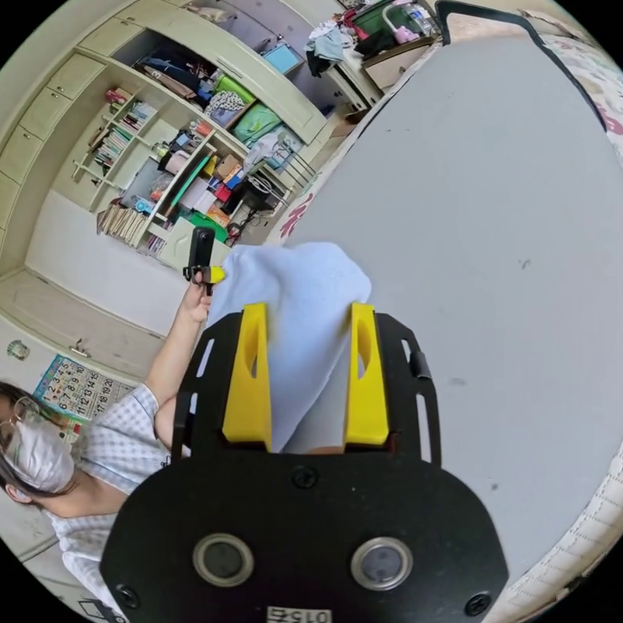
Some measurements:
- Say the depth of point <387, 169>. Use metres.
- 0.237 m
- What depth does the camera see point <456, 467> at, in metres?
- 0.091 m
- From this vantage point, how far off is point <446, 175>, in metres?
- 0.171 m
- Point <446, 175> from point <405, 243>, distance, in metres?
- 0.096 m
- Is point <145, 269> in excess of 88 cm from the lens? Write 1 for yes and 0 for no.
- 1
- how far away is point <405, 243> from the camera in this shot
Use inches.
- 7.0 in
